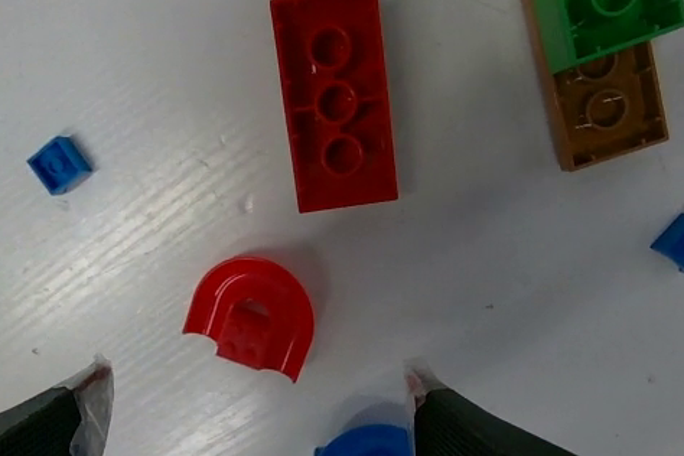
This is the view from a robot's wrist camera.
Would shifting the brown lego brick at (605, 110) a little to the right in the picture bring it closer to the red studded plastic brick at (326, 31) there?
no

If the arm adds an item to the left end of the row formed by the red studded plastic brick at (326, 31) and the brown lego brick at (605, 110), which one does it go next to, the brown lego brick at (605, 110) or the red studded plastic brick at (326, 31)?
the red studded plastic brick

